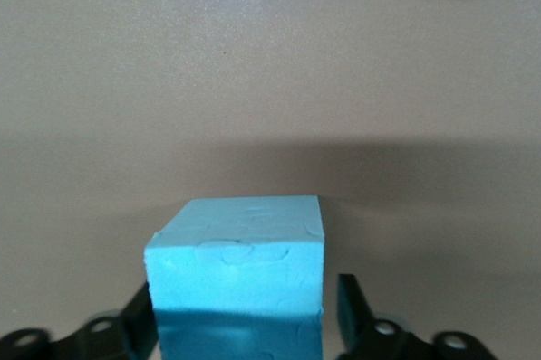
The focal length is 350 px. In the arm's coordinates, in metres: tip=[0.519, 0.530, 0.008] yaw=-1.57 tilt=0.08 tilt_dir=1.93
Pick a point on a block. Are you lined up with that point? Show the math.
Block: pixel (236, 295)
Going straight down, the gripper lands at: (256, 287)
Gap right in the picture ≈ -0.001 m
Gap up in the picture ≈ 0.018 m (as if seen from straight overhead; perspective puts the point's pixel below the landing spot)
Picture right, in the arm's axes = (cos(yaw), sin(yaw)) = (cos(-1.57), sin(-1.57)) = (0.001, -1.000)
Picture up, in the arm's axes = (-sin(yaw), cos(yaw)) = (1.000, 0.001)
Move = gap right · picture right + gap up · picture up = -0.001 · (0.001, -1.000) + 0.018 · (1.000, 0.001) = (0.018, 0.001) m
New position = tip + move = (0.519, 0.530) + (0.018, 0.001) = (0.537, 0.531) m
Length of the move = √(0.018² + 0.001²) = 0.018 m
Lined up (within 0.02 m)? 0.018 < 0.02, so yes
